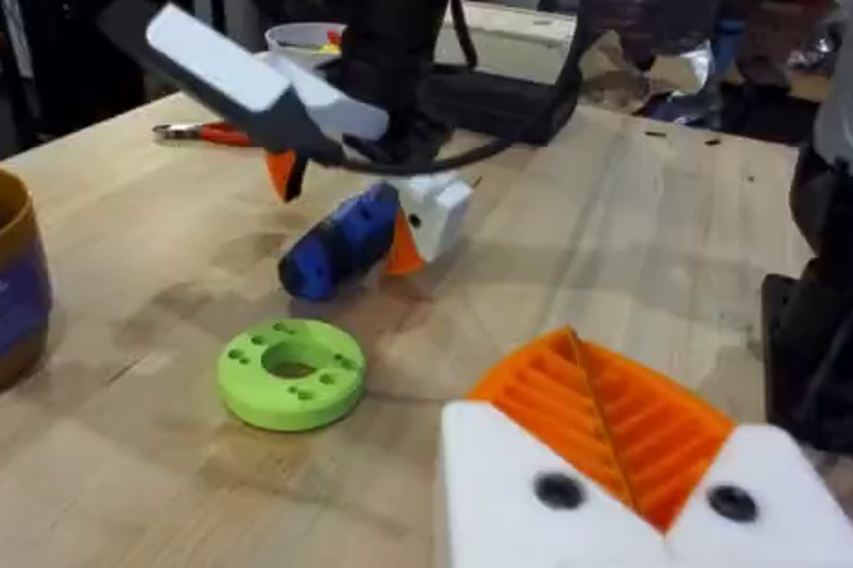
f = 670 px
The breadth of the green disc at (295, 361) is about 9 cm.
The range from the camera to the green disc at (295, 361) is 43 cm.
